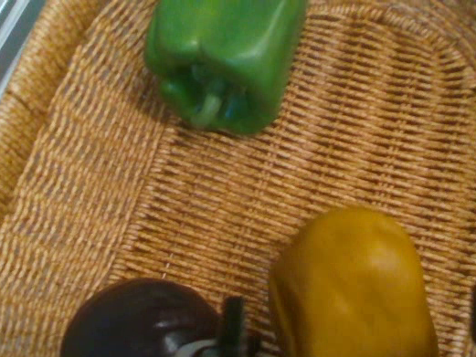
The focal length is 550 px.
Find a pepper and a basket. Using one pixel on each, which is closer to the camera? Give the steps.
Pepper: pixel (221, 54), depth ≈ 23.5 cm
Basket: pixel (414, 116), depth ≈ 28.1 cm
Compare the depths: 23.5 < 28.1
Closer to the camera: pepper
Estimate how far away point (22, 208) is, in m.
0.250
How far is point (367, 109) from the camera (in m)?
0.284
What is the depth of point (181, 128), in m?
0.292
